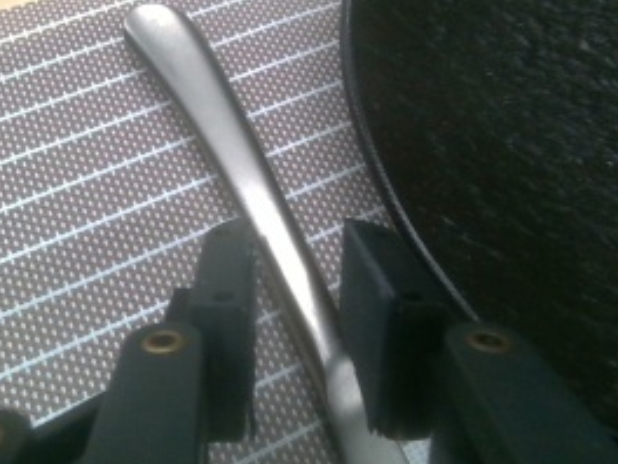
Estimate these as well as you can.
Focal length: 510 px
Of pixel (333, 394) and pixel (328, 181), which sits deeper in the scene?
pixel (328, 181)

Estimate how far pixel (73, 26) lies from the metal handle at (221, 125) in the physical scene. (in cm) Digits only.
5.5

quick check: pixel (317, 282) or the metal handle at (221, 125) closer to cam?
pixel (317, 282)

